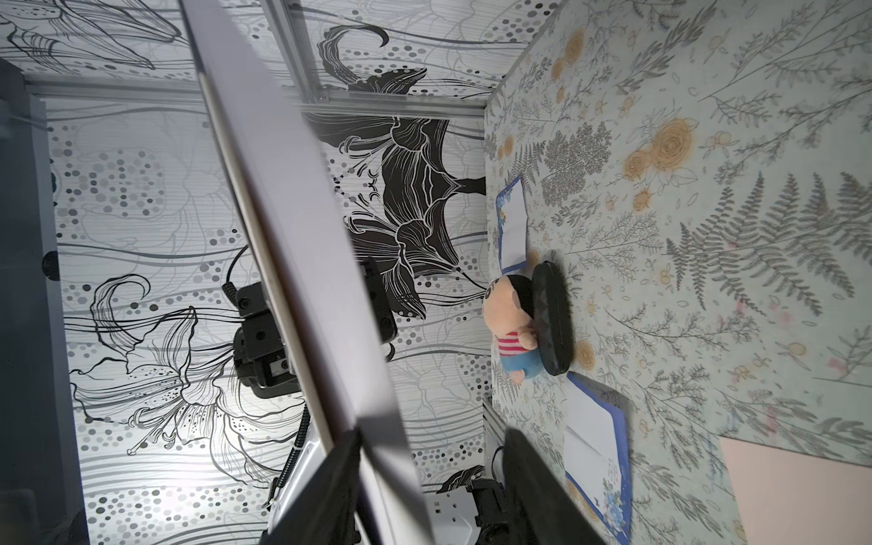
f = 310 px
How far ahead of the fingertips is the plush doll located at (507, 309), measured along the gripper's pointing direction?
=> Approximately 0.378 metres.
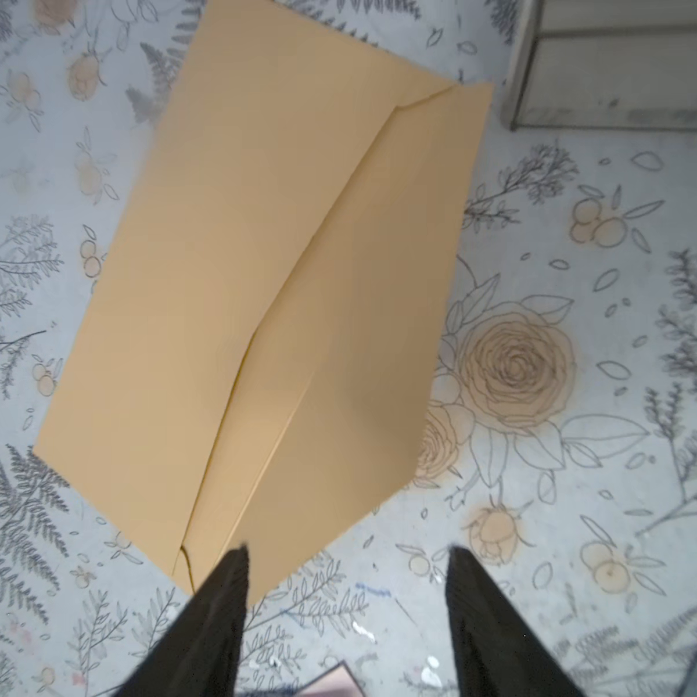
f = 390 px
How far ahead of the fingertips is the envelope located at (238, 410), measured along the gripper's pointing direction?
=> Approximately 0.073 metres.
